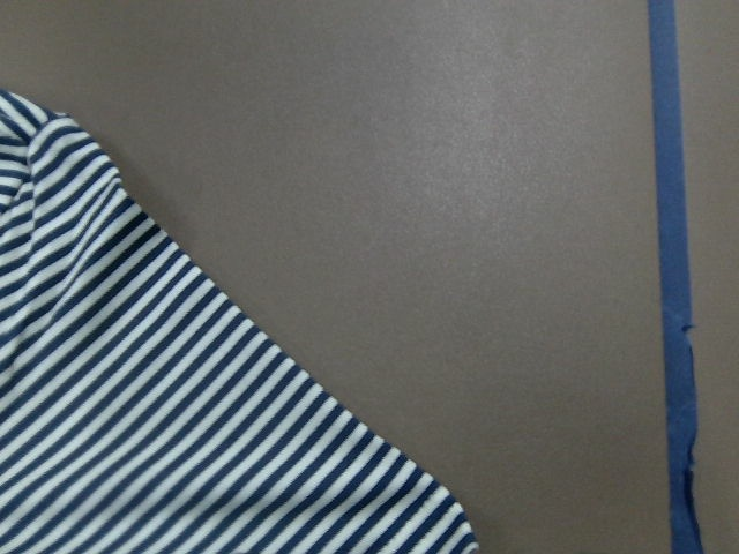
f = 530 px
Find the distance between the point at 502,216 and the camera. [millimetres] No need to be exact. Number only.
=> 189
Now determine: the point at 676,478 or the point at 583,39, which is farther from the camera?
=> point at 583,39
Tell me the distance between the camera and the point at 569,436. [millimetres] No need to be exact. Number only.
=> 175
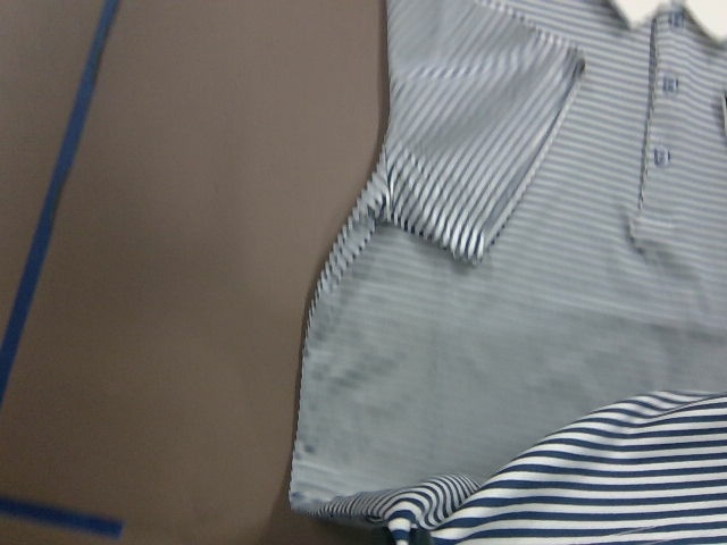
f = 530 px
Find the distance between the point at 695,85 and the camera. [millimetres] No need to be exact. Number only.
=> 371
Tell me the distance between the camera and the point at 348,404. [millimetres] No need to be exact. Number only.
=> 334
